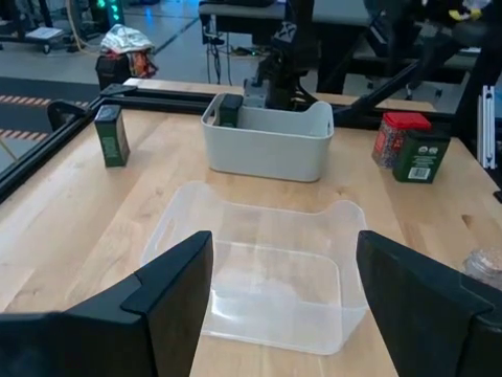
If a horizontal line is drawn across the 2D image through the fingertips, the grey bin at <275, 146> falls above it.
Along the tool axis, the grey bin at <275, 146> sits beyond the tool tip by 0.382 meters.
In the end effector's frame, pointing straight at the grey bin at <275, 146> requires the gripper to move down.
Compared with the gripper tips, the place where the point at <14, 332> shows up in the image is lower.
